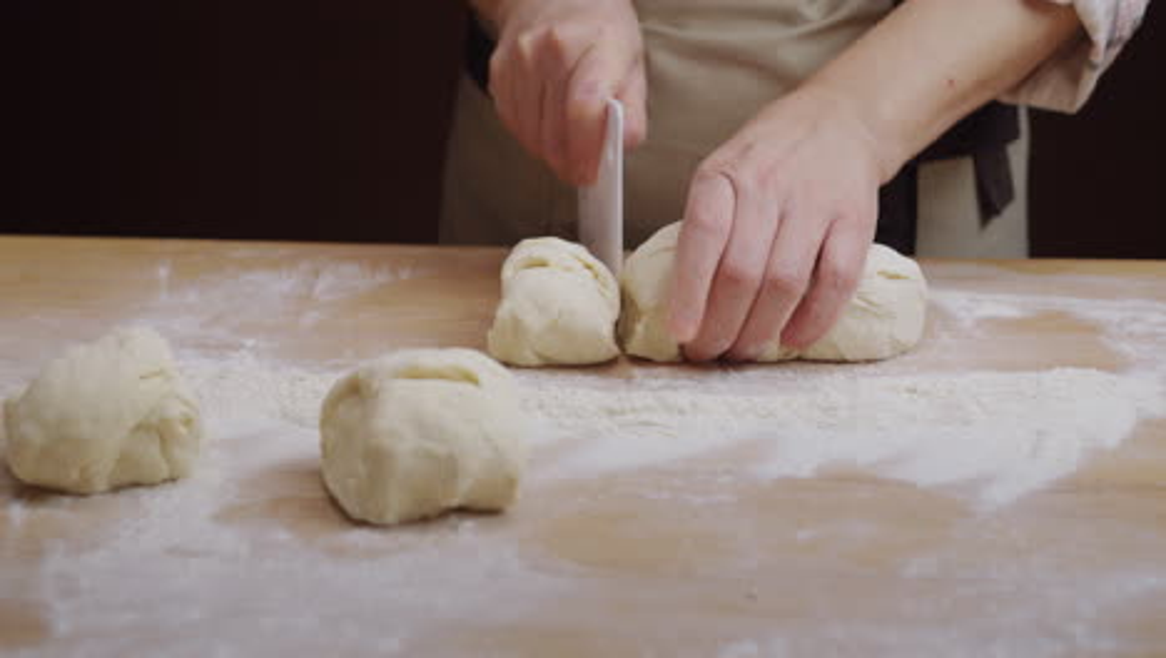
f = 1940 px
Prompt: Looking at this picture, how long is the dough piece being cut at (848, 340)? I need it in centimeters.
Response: It measures roughly 17.5 centimetres.

